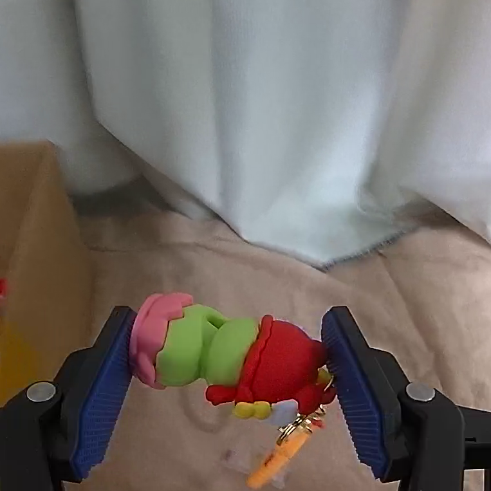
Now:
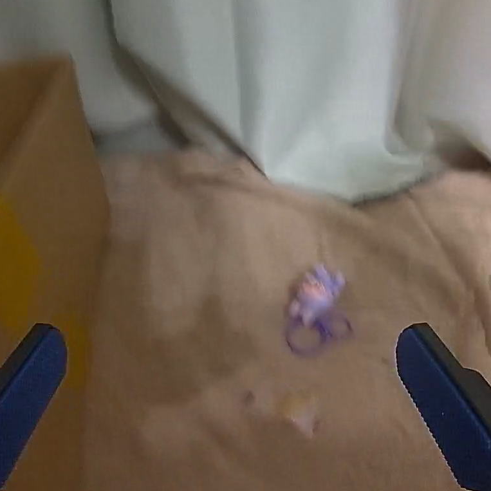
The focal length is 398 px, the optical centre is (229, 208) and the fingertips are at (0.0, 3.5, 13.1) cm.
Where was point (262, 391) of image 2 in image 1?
[240, 448]
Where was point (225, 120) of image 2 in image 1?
[203, 192]
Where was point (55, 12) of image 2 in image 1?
[31, 90]
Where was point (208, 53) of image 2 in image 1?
[187, 133]
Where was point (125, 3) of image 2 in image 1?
[103, 83]
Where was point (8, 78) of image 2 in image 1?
out of view
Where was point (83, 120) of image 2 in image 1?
[63, 189]
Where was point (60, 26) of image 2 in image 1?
[35, 100]
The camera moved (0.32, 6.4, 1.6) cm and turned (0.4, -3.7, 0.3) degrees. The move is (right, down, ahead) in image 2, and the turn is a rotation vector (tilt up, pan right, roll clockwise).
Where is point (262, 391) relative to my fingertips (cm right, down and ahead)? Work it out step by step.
Match in image 1: (240, 448)
Lens distortion: too large to triangulate
Depth ≈ 25.8 cm
Right of the camera ≈ 2.3 cm
Down from the camera ≈ 12.8 cm
From the fingertips = (right, down, depth) - fingertips = (2.3, 12.8, 25.8) - (0.0, 3.5, 13.1) = (2.3, 9.3, 12.7) cm
Between the fingers? no
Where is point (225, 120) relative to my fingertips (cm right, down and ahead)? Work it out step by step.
Match in image 1: (203, 192)
Lens distortion: small
With the camera's turn undone = (203, 192) rotated by (-0.4, 3.7, -0.3) degrees = (229, 195)
Shift in y = 195 - 120 = 75 px
Pixels from centre = 195 - 208 = -13 px
Depth = (focal length × move down - pixels from centre × move ahead) / shift = (398 × 6.4 - (-13) × 1.6) / 75 = (2547.2 - (-20.8)) / 75 = 2568 / 75 = 34.2 cm
Right of the camera = (x - centre x) × depth / focal length = (225 - 229) × 34.2 / 398 = -0.3 cm
Down from the camera = (y - centre y) × depth / focal length = (120 - 208) × 34.2 / 398 = -7.6 cm
From the fingertips = (right, down, depth) - fingertips = (-0.3, -7.6, 34.2) - (0.0, 3.5, 13.1) = (-0.3, -11.1, 21.1) cm
Between the fingers? no
